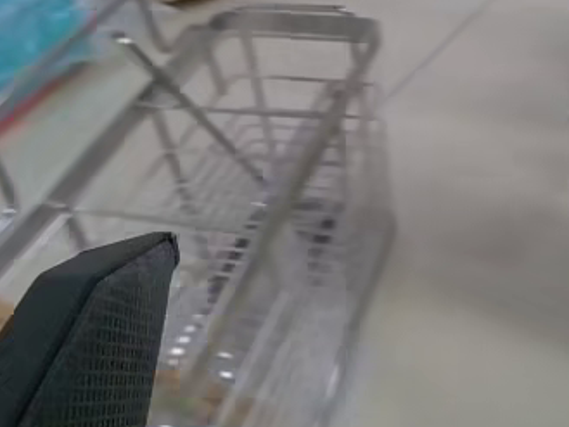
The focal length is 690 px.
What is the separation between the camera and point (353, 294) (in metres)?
0.347

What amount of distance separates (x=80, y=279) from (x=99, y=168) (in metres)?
0.177

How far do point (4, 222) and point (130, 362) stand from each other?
0.157 meters

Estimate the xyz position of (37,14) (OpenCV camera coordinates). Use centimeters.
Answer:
(-19.0, -15.4, 54.5)

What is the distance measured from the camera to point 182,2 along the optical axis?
667 mm

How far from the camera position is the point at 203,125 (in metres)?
0.287

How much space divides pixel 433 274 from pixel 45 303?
29.7 cm

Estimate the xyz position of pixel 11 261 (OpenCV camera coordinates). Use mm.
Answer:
(-88, 16, 231)

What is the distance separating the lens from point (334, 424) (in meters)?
0.298

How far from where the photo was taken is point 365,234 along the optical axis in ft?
1.228

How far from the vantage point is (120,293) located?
83 mm

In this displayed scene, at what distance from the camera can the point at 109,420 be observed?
0.254 feet

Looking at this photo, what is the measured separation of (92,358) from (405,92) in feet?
1.420

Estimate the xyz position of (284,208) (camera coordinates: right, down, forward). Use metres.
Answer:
(0.000, -0.001, 0.208)

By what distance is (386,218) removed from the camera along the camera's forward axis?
38.5cm

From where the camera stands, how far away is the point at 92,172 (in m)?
0.246
